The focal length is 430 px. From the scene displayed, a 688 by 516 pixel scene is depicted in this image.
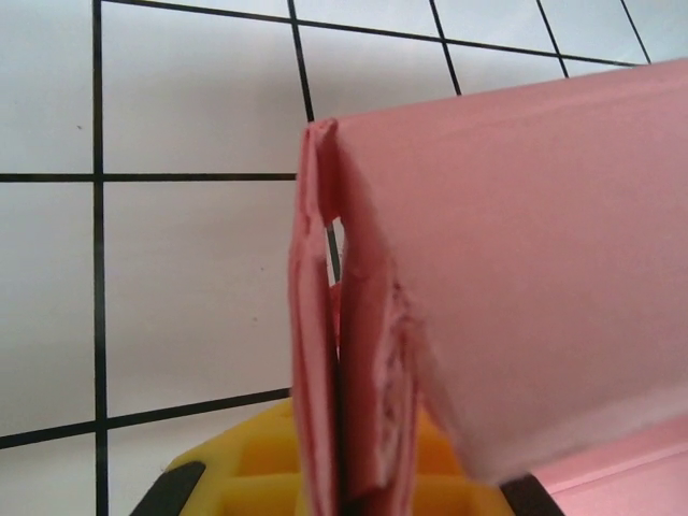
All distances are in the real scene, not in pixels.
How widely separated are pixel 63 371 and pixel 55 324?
0.71 inches

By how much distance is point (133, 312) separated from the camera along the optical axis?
168 millimetres

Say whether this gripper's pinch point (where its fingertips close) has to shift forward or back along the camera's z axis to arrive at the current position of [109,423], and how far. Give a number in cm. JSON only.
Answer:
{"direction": "forward", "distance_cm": 6.0}

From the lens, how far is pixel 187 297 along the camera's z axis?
0.18 meters

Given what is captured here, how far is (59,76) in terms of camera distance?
0.620ft

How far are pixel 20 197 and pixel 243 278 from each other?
0.09m

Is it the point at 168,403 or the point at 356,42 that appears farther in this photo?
the point at 356,42

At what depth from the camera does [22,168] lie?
17.2 centimetres

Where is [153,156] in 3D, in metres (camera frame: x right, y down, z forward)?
(-0.085, -0.047, 0.190)

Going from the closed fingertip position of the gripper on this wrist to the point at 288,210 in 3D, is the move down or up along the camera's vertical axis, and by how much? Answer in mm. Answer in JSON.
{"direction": "up", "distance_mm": 58}

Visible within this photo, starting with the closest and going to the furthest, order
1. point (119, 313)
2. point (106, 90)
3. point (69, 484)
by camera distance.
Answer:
point (69, 484)
point (119, 313)
point (106, 90)

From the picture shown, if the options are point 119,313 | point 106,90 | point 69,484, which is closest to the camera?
point 69,484

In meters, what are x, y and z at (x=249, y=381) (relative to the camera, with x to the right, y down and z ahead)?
(-0.038, 0.049, 0.173)

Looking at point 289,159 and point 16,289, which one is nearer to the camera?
point 16,289

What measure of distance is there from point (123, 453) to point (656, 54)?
463 millimetres

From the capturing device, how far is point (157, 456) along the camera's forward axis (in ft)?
0.51

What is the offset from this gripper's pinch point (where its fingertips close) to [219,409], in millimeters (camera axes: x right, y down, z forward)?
(-49, 24, 73)

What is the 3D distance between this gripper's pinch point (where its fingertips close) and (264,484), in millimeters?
37

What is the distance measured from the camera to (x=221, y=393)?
0.17 m

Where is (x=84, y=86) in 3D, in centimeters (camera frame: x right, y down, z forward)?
(-11.7, -7.9, 19.1)

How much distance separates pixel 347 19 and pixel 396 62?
39mm

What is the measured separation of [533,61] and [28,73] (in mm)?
301

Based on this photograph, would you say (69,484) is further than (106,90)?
No

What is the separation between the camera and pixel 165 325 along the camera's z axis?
170 millimetres

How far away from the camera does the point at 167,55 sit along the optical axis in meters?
0.21

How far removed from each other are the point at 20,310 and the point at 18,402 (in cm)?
3.3

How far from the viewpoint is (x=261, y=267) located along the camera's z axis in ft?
0.62
